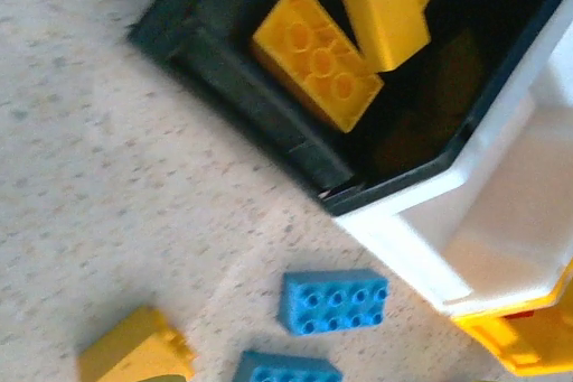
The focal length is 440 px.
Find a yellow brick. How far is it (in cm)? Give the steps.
Pixel: (301, 46)
Edge pixels: (271, 12), (366, 107)
Apparent size = sqrt((366 - 271)^2 + (107 - 12)^2) = 134 px
Physical size ≈ 6.3 cm
Depth = focal length * physical size / apparent size = 440 * 6.3 / 134 = 20.7 cm
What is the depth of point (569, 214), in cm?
26.4
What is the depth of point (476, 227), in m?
0.30
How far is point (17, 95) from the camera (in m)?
0.17
